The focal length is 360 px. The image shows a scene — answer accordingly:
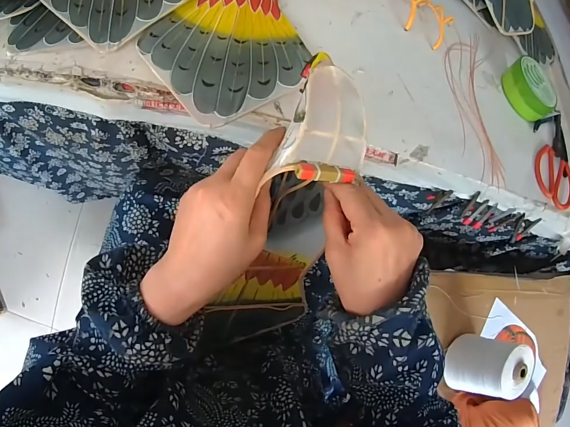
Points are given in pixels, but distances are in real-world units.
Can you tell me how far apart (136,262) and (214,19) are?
0.294 m

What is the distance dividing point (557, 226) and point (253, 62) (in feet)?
1.934

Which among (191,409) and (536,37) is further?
(536,37)

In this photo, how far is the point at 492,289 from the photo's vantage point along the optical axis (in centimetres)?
70.6

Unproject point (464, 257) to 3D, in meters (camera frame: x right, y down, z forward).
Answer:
(0.500, 0.119, 0.900)

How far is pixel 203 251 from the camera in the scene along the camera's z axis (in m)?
0.260

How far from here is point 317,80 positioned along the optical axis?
259 mm

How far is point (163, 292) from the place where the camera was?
0.267 m

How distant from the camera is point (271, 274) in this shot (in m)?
0.411

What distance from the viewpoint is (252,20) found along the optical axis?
0.392 m

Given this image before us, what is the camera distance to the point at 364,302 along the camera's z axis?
0.271 meters

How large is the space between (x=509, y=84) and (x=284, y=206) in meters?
0.461

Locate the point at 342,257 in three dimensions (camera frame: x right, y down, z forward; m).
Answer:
(0.045, 0.034, 0.277)

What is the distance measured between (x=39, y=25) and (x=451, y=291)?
2.740 feet

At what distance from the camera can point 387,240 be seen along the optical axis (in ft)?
0.831

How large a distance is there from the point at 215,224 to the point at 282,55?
0.797ft

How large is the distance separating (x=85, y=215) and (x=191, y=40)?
94.5 centimetres

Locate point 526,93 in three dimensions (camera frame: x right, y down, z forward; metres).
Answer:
(0.414, -0.192, 0.480)

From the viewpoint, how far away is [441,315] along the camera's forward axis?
2.141ft
